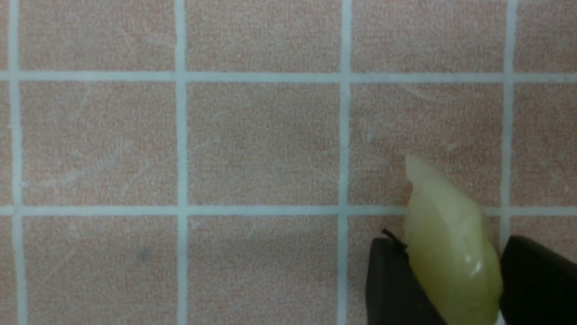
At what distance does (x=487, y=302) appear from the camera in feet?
0.34

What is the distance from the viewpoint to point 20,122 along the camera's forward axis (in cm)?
12.6

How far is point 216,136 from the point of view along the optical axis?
0.416 ft

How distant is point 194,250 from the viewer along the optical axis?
128 mm

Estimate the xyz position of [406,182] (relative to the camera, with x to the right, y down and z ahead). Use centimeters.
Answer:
(3.6, 0.5, 12.8)

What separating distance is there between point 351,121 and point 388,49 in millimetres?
25

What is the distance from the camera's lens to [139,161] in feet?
0.42

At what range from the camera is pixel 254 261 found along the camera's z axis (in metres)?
0.13

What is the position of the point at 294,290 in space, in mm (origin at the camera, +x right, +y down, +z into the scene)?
(1, 39, 129)

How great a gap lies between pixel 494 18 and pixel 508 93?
0.077 feet

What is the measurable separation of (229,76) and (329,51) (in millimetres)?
32

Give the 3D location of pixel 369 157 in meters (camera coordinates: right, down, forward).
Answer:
(0.025, -0.003, 0.128)

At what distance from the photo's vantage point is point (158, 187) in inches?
5.02

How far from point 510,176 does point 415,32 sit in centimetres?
5.4

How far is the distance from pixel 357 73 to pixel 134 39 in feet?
0.23

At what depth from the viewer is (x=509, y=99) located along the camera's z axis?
0.13m

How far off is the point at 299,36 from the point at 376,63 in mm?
25

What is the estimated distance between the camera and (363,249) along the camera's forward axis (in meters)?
0.13
